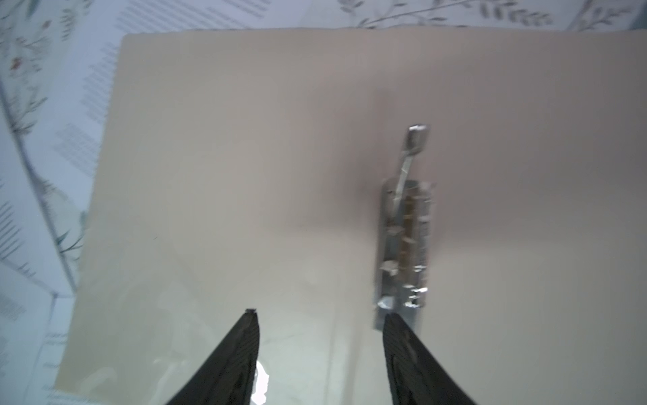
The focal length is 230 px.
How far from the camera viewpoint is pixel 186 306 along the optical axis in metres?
0.185

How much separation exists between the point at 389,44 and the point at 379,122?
0.057 metres

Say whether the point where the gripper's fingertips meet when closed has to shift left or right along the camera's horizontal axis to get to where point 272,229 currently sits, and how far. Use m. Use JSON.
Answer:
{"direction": "left", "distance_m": 0.037}

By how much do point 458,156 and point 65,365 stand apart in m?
0.367

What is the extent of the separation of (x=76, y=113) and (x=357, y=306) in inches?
12.20

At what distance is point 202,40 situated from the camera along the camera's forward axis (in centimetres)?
20.0

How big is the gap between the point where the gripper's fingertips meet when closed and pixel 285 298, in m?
0.083

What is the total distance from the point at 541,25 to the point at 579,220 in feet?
0.403

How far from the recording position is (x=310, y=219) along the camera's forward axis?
0.561ft

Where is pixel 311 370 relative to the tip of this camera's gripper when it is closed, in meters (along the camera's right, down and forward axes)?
(-0.006, 0.067, 0.069)

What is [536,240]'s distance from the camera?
0.143m

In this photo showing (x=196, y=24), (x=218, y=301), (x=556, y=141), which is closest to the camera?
(x=556, y=141)

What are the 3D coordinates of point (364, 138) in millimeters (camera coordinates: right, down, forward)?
(32, -40, 168)

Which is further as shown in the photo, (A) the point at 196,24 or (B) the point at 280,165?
(A) the point at 196,24

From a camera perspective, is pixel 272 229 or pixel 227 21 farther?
pixel 227 21

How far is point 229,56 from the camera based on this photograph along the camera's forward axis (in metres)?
0.194

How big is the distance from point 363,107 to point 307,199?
0.252ft

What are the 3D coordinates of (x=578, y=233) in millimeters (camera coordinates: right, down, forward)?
(159, 21, 140)

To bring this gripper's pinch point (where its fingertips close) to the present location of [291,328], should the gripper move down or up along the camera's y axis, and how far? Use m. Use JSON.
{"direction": "down", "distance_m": 0.041}

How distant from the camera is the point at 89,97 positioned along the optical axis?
0.720 feet

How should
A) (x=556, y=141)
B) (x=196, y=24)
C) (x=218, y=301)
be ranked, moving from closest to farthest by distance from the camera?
(x=556, y=141) → (x=218, y=301) → (x=196, y=24)

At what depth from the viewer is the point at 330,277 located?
6.50 inches

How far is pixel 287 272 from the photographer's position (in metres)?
0.171

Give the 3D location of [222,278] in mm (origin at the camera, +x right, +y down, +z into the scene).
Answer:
(-79, 61, 181)

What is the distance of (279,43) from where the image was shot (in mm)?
186

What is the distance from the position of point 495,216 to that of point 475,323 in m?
0.066
